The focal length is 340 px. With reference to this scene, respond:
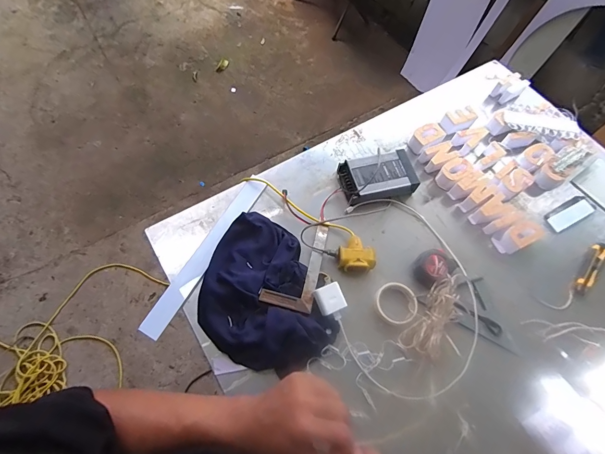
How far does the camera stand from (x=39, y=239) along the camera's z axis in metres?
1.66

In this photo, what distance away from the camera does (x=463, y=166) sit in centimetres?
89.1

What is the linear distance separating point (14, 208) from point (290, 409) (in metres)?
2.13

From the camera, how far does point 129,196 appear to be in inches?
70.80

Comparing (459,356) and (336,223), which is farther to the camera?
(336,223)

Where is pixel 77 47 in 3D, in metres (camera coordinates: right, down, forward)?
(-1.551, -1.228, 2.232)

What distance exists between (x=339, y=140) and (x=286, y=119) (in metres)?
1.16

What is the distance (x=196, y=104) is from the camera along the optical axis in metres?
2.01

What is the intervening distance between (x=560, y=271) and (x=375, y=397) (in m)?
0.54

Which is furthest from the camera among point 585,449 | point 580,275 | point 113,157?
point 113,157

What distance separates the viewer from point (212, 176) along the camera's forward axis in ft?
5.89

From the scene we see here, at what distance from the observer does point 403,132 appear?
992mm

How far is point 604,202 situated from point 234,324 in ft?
3.28

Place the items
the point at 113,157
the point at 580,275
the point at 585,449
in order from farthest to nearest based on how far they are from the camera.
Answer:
the point at 113,157
the point at 580,275
the point at 585,449

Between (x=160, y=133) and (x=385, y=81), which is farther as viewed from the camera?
(x=385, y=81)

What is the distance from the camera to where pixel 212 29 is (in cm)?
230.8

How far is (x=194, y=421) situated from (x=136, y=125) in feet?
6.53

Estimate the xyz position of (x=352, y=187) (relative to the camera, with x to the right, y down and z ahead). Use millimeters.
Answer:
(125, -101, 875)

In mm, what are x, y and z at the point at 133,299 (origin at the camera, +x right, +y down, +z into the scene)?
(-805, 346, 1557)

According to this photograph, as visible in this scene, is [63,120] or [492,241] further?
[63,120]

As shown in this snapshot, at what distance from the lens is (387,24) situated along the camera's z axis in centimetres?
227.4

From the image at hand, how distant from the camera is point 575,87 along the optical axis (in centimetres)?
159.4

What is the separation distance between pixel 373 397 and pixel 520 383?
320 millimetres
